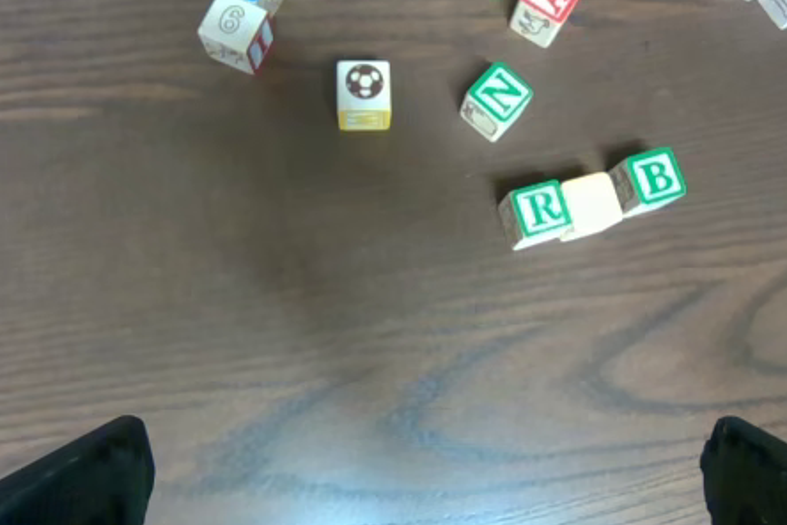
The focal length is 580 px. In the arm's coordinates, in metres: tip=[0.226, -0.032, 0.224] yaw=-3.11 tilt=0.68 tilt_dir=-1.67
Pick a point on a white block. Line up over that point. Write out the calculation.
White block: at (234, 31)
Spot straight below the gripper: (377, 399)
Error right in the image ≈ -0.086 m
Error up in the image ≈ 0.201 m
Image right, in the arm's axes = (cos(yaw), sin(yaw)) = (cos(-3.11), sin(-3.11)) = (-1.000, -0.032)
Image up, in the arm's axes = (-sin(yaw), cos(yaw)) = (0.032, -1.000)
Move = error right × image right + error up × image up = -0.086 × (-1.000, -0.032) + 0.201 × (0.032, -1.000) = (0.092, -0.198) m
Goal = tip + move = (0.226, -0.032) + (0.092, -0.198) = (0.318, -0.230) m
Distance to move = √(0.092² + (-0.198)²) = 0.218 m
Lined up already (within 0.02 m)? 0.218 ≥ 0.02, so no
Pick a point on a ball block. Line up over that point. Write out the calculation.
Ball block: at (360, 75)
Spot straight below the gripper: (377, 399)
Error right in the image ≈ -0.014 m
Error up in the image ≈ 0.178 m
Image right, in the arm's axes = (cos(yaw), sin(yaw)) = (cos(-3.11), sin(-3.11)) = (-1.000, -0.032)
Image up, in the arm's axes = (-sin(yaw), cos(yaw)) = (0.032, -1.000)
Move = error right × image right + error up × image up = -0.014 × (-1.000, -0.032) + 0.178 × (0.032, -1.000) = (0.020, -0.178) m
Goal = tip + move = (0.226, -0.032) + (0.020, -0.178) = (0.246, -0.210) m
Distance to move = √(0.020² + (-0.178)²) = 0.179 m
Lined up already (within 0.02 m)? 0.179 ≥ 0.02, so no
